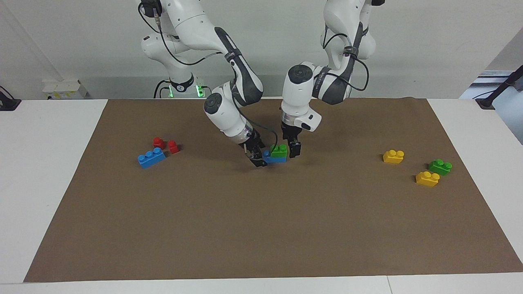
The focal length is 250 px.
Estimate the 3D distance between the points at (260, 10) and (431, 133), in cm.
115.6
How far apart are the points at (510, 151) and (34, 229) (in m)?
1.91
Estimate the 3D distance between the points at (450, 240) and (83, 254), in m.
1.23
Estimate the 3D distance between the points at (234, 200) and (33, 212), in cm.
70.8
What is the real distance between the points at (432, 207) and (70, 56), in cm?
223.5
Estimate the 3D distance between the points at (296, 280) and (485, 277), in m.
0.60
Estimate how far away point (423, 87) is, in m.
2.09
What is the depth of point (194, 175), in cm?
99.1
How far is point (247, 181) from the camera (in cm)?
97.4
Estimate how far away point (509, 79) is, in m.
1.18
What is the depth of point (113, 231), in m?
0.86
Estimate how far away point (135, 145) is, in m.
1.07
